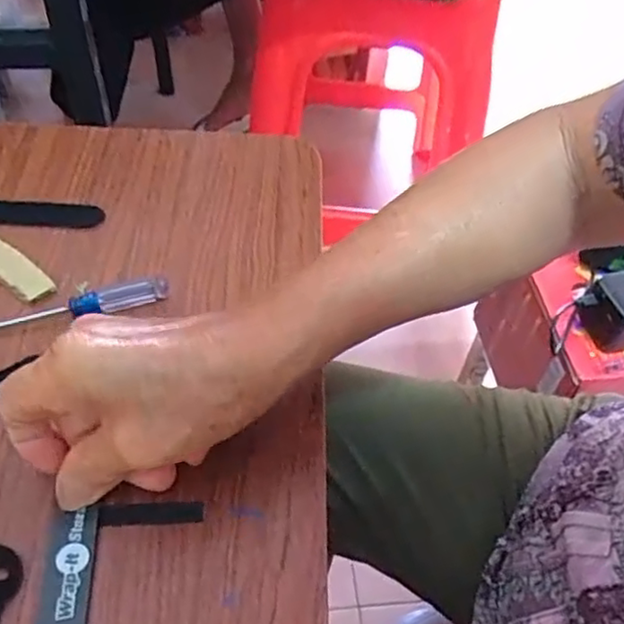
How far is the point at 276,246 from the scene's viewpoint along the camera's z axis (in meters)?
0.396

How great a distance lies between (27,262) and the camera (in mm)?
368

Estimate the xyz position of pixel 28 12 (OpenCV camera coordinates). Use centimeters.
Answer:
(-65.1, -68.6, 152.5)

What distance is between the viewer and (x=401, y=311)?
0.981ft

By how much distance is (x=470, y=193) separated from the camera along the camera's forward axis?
0.309m

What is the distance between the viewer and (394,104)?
1304 mm

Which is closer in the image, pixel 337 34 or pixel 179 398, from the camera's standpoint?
pixel 179 398

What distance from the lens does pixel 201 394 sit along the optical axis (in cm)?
24.5

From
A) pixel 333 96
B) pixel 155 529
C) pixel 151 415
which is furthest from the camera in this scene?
pixel 333 96

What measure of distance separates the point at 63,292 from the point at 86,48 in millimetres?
754

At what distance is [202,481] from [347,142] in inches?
44.43

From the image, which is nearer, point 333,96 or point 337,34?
point 337,34

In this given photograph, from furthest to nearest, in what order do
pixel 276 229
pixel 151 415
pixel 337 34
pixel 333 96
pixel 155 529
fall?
pixel 333 96
pixel 337 34
pixel 276 229
pixel 155 529
pixel 151 415

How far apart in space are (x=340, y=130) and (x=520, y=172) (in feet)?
3.442

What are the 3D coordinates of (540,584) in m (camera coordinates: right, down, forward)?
(0.114, 0.136, 0.322)

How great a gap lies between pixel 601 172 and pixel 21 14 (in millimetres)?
1555

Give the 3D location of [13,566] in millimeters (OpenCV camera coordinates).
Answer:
(-124, 105, 264)

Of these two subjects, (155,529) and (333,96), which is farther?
(333,96)

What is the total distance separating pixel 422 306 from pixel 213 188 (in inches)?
7.05

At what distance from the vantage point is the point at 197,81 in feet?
4.842

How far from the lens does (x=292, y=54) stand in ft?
2.741

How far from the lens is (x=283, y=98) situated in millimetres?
893

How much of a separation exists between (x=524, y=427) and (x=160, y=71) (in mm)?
1173
